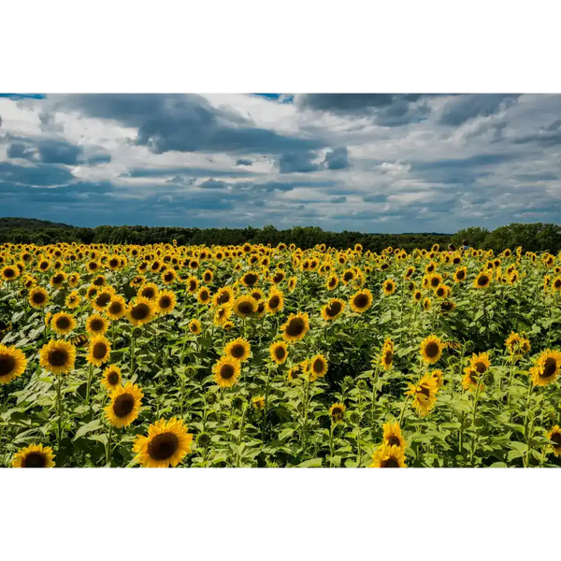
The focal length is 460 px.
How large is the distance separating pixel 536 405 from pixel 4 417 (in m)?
3.86

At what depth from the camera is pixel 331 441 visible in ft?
10.9

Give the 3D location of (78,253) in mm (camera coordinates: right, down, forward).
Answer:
(-4727, -622, 10828)

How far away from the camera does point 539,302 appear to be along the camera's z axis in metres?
8.73

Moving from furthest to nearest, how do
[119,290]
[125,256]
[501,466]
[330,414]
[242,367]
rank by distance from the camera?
[125,256]
[119,290]
[242,367]
[330,414]
[501,466]

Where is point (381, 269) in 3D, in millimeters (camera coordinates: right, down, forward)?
(2624, -278, 11992)

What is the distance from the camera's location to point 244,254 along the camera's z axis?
11555 millimetres

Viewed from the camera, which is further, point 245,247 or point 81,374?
point 245,247

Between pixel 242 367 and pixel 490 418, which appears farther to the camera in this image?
pixel 242 367

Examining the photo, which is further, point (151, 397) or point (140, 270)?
point (140, 270)

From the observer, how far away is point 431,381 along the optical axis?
3238 mm

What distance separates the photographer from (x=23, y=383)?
5.76 m

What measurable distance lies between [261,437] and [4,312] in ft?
19.7

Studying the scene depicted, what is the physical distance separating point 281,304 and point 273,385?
4.20 feet

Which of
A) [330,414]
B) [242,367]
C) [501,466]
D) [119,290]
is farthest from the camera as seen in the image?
[119,290]

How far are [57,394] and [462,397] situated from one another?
3.03 metres

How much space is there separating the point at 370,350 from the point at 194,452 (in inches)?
117

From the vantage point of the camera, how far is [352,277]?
8.60 metres

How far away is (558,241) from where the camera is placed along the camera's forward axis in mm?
20672

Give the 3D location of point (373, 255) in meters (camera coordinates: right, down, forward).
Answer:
(2.70, -0.72, 13.46)

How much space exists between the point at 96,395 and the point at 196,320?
166 cm

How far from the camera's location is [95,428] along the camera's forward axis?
10.2 feet

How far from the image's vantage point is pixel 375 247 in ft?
68.4
